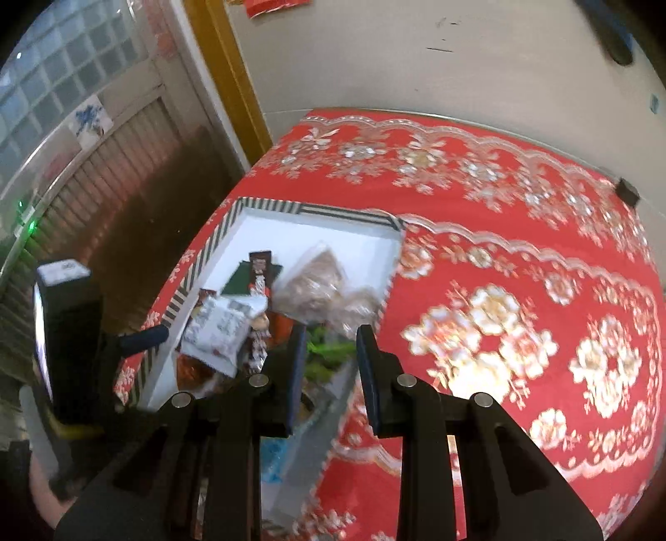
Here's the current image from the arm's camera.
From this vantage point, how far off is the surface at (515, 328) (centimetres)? about 21.0 cm
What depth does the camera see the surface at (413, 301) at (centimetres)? about 24.8 cm
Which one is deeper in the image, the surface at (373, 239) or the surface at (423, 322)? the surface at (373, 239)
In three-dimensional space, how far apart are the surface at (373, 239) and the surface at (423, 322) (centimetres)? about 11.2 cm
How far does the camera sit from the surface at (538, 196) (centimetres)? about 29.2 cm
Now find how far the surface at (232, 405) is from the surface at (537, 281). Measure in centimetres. about 31.9 cm
